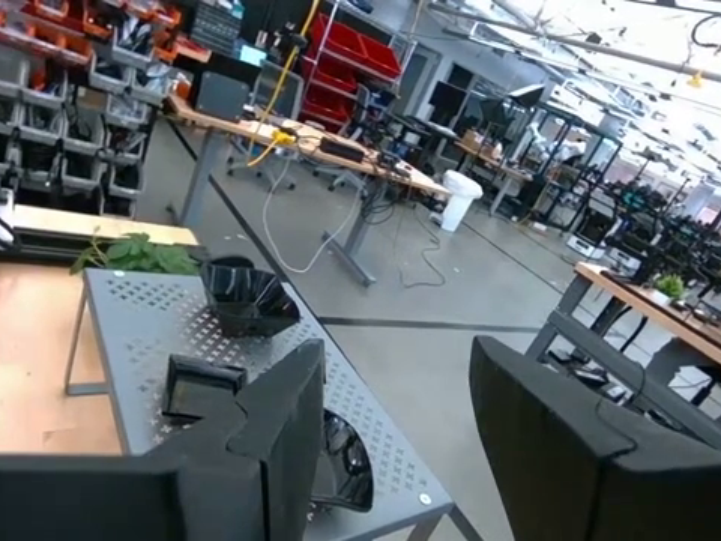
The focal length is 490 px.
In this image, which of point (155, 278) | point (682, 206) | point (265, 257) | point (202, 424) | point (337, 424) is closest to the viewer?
point (202, 424)

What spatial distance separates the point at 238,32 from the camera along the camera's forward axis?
4.402 m

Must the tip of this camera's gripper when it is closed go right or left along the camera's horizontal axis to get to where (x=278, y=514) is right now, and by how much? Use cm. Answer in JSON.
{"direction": "left", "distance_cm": 1.8}

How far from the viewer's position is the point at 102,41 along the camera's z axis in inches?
75.30

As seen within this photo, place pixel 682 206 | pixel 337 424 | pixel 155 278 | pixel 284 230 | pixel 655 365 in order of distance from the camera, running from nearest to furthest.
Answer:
pixel 337 424 → pixel 155 278 → pixel 655 365 → pixel 284 230 → pixel 682 206

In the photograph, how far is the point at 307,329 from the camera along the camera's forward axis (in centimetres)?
52.6

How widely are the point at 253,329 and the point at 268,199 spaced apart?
3571 mm

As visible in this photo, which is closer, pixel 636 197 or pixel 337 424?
pixel 337 424

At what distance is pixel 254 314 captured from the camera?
49.9 centimetres

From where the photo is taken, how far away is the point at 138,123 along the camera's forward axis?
212.5 cm

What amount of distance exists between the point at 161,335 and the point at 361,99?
4.737m

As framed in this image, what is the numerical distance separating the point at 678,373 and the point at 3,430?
2984 mm

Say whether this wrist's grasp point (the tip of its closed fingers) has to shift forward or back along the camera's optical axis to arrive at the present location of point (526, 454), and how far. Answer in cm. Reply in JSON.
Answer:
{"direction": "back", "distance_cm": 3.0}

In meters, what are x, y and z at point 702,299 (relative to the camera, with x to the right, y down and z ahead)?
(1.637, 0.141, 2.364)

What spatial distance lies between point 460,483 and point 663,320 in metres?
1.174

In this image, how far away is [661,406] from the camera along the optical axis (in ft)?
7.245

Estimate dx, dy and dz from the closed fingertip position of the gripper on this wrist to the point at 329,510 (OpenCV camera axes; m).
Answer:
(-0.029, 0.145, 0.222)

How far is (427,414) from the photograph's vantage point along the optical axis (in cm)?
227.1

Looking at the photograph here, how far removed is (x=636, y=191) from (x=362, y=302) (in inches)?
141.54

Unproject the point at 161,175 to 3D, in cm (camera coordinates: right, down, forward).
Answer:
(-138.6, -66.2, 333.1)

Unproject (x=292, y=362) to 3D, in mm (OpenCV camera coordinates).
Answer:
(-13, 17, 89)

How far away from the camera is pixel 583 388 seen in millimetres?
79

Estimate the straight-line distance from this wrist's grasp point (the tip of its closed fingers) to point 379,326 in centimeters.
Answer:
276.1

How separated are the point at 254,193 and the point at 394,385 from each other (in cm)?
219.4

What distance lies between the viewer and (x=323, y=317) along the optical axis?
2.647 m

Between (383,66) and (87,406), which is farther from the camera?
(383,66)

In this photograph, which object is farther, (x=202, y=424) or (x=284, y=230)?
(x=284, y=230)
